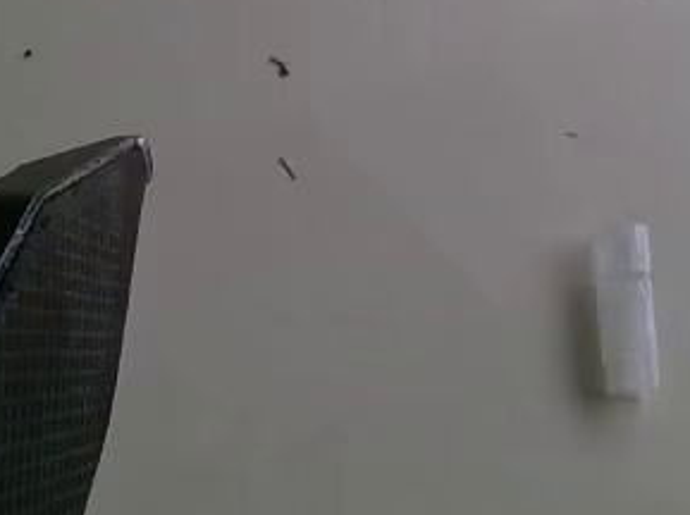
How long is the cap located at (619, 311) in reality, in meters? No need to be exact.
It measures roughly 0.03 m.
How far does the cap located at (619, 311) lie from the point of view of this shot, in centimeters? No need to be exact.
It's 17 cm away.
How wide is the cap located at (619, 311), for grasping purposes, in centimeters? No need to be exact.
About 1 cm across.
